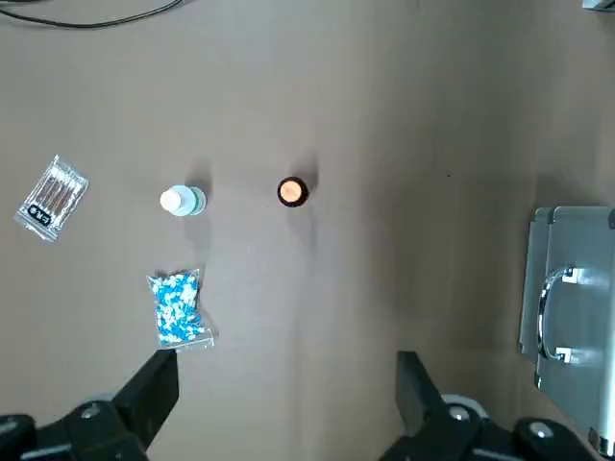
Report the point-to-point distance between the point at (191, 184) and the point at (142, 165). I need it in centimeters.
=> 8.7
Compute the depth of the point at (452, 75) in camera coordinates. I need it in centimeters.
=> 59.4
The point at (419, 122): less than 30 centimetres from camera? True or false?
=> False.
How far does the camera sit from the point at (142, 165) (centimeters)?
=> 61.4
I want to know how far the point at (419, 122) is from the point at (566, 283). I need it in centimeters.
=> 31.7
